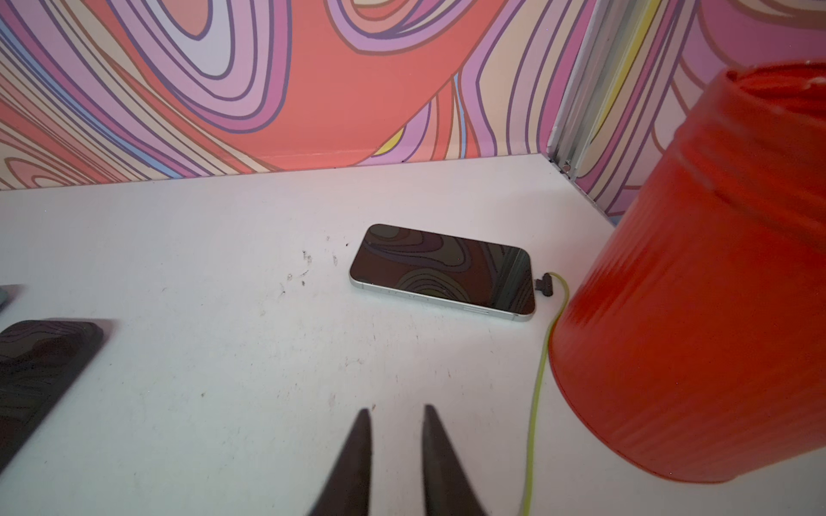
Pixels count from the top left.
**How far left or right of the fingertips is the silver-edged phone near (442, 272)? A rough figure will do. Tell me briefly.**
3 cm to the right, approximately.

**How far sideways must you move the gripper to be aligned with the plug near (545, 285)? A rough figure will do. Tell me briefly.**
From here, 12 cm to the right.

**How much further along its pointing direction must the tool tip go to reach the level of the plug near (545, 285)? A rough figure will do. Tell me briefly.**
It's 14 cm.

